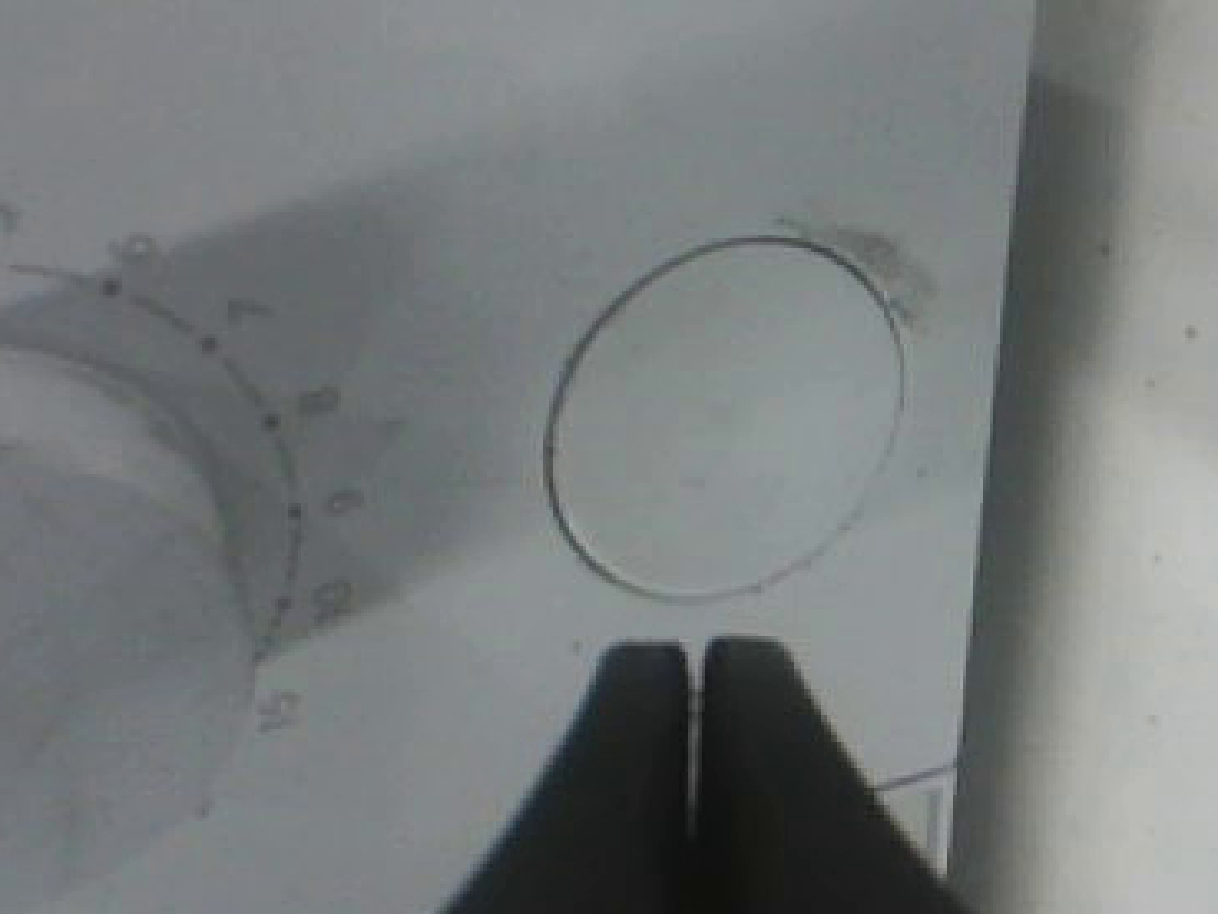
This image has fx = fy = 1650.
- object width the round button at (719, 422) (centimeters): 3.6
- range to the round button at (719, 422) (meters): 0.148
